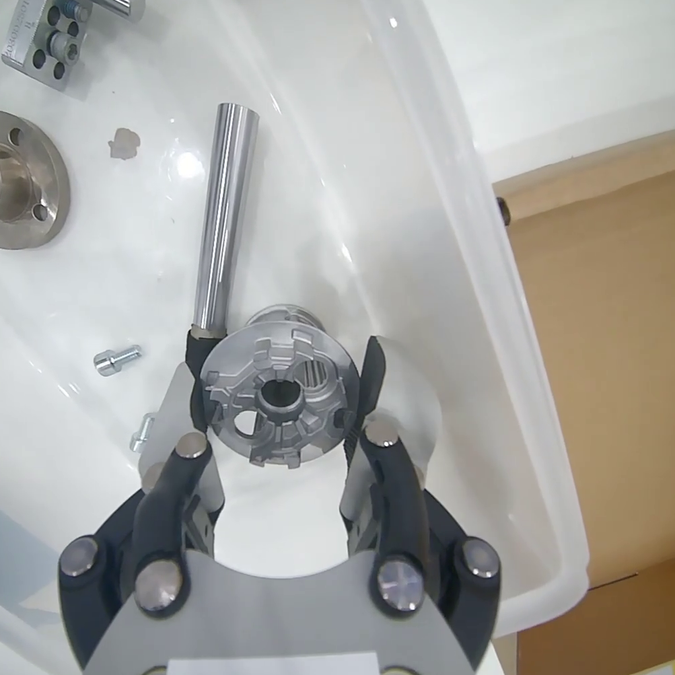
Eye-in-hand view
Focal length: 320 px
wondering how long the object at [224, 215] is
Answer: 100 millimetres
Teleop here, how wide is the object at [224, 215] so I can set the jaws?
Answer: 16 millimetres
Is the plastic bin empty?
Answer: No, it holds metal parts
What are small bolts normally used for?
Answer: Fastening parts together
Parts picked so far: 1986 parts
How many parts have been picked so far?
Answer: 1986 parts
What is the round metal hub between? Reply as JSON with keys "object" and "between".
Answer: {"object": "round metal hub", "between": "gripper fingers"}
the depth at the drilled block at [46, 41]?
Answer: 107 millimetres
